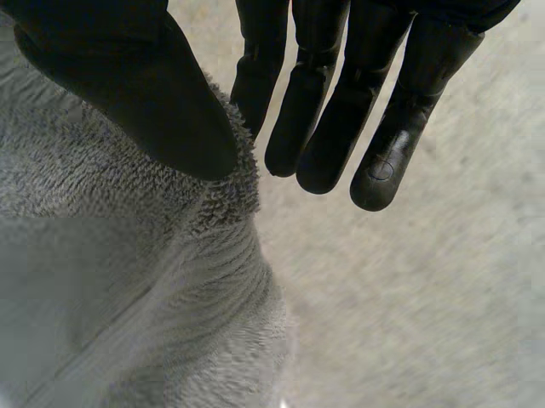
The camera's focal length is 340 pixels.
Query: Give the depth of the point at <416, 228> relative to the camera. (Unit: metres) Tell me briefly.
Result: The camera is separated from the point at <416, 228> by 0.644 metres.
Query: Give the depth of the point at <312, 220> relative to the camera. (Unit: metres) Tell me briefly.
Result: The camera is separated from the point at <312, 220> by 0.697 metres.
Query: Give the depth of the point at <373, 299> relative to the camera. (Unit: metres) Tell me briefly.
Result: The camera is separated from the point at <373, 299> by 0.666 metres.
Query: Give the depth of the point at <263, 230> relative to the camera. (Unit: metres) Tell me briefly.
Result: The camera is separated from the point at <263, 230> by 0.725 metres.
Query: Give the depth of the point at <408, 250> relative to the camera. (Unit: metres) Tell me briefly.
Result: The camera is separated from the point at <408, 250> by 0.648 metres.
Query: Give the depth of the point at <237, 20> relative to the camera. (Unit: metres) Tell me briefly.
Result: The camera is separated from the point at <237, 20> by 0.737 metres.
